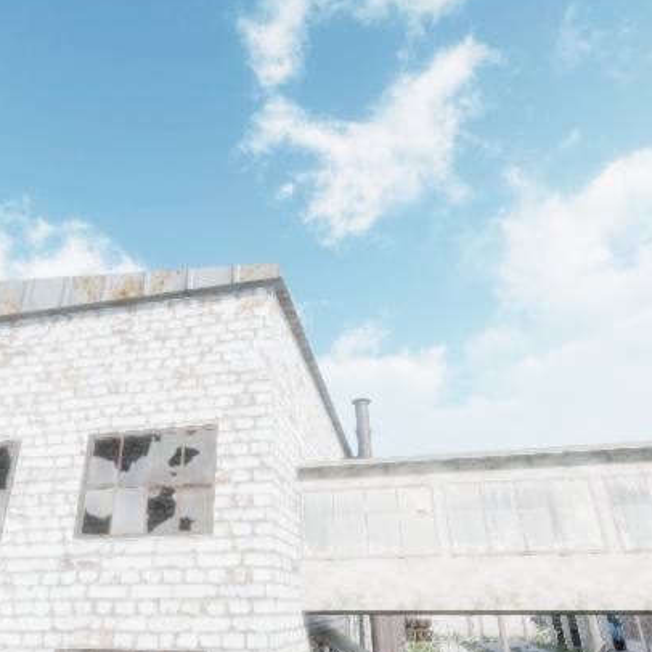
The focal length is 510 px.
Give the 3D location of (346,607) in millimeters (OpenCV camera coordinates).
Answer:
(389, 5930, 10390)

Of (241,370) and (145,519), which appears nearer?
(241,370)

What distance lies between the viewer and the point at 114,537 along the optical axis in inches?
362

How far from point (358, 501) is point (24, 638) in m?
9.00

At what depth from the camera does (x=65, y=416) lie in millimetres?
10574

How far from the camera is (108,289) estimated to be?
38.4ft

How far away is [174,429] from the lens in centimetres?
1011

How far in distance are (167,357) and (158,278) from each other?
1945 millimetres

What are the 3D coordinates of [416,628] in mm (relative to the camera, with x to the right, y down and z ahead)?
(12100, 41383, 68167)

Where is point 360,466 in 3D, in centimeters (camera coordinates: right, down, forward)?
(75, 330, 1179)

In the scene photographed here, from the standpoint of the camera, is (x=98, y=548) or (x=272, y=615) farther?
(x=98, y=548)

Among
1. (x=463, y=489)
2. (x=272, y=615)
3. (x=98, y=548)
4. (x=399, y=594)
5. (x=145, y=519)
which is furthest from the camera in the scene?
(x=145, y=519)

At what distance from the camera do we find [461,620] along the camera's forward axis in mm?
76409

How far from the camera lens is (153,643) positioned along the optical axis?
819 cm

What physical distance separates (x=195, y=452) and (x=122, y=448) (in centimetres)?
320

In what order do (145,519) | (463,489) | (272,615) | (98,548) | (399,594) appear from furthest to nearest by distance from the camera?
(145,519) > (463,489) > (399,594) > (98,548) > (272,615)

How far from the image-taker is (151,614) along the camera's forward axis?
842 cm

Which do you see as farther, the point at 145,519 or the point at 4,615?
the point at 145,519

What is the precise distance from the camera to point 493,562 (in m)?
10.5

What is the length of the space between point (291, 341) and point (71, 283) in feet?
18.1

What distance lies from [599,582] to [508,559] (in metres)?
1.64

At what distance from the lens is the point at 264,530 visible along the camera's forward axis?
349 inches

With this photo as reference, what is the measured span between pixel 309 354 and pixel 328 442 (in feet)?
16.1
